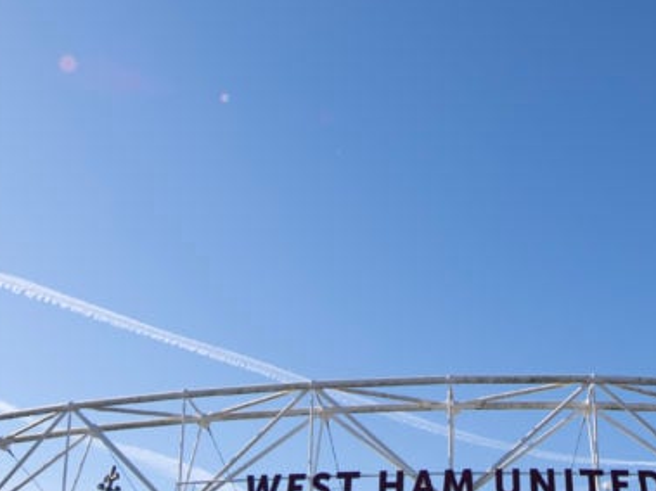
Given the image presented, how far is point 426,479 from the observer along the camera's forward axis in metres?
47.1

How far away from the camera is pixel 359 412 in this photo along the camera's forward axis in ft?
163

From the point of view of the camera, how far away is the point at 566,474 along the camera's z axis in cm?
4620

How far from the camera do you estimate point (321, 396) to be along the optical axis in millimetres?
50378
